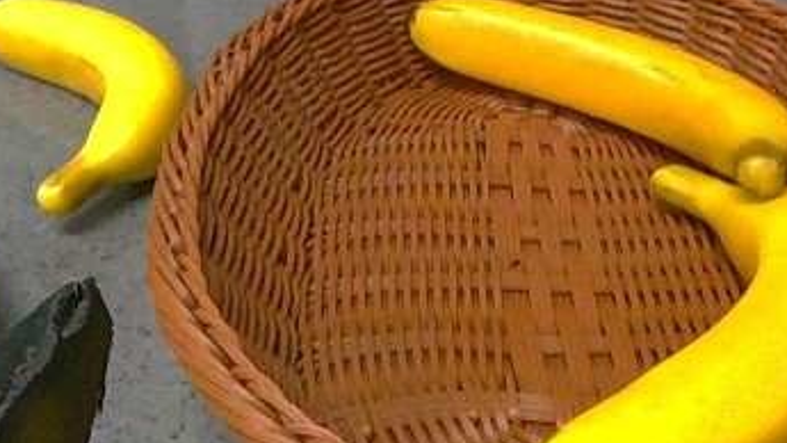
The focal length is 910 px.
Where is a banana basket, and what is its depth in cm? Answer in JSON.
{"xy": [411, 261], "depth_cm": 32.9}
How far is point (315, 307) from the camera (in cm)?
30.8
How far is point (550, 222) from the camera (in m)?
0.348
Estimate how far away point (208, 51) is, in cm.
50.1
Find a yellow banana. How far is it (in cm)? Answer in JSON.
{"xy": [630, 78], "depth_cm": 37.7}
